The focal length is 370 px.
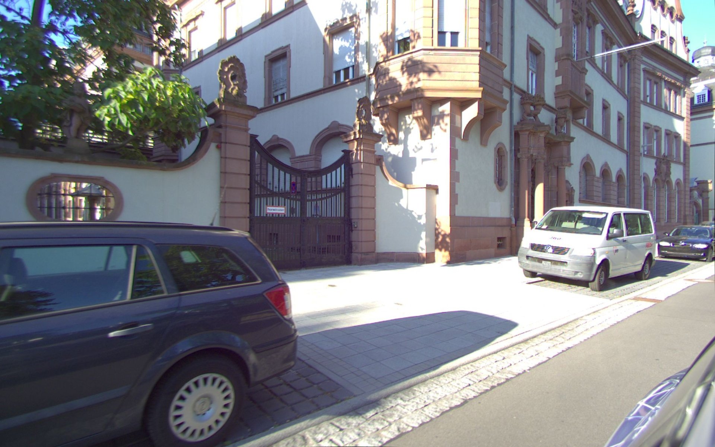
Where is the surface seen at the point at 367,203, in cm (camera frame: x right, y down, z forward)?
(46, -48, 1159)

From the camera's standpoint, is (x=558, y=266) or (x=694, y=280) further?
(x=694, y=280)

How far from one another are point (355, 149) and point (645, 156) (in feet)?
97.2

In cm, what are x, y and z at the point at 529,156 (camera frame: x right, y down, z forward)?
(729, -249, 1526)

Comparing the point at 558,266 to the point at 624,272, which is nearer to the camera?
the point at 558,266

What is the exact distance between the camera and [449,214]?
474 inches

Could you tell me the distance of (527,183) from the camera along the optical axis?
49.8 feet

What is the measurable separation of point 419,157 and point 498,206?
153 inches

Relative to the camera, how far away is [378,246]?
475 inches

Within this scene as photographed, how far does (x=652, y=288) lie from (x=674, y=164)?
31.5 m

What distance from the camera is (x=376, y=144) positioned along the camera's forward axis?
13909 millimetres

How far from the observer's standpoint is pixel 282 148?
18.0 metres

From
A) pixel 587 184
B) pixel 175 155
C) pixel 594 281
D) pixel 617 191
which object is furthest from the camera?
pixel 617 191

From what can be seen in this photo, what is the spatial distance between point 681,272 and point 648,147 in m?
24.4

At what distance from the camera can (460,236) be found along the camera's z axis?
12.3m

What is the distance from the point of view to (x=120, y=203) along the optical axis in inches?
295

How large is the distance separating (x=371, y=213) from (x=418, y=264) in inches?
87.3

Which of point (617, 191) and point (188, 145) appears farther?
point (617, 191)

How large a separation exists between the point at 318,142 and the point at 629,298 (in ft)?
39.0

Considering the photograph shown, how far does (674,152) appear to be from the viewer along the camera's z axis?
106ft

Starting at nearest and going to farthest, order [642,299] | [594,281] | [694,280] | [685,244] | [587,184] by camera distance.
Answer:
[642,299], [594,281], [694,280], [685,244], [587,184]

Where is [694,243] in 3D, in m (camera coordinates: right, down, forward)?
(13.87, 0.94, 15.01)

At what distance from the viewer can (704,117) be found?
4489 cm
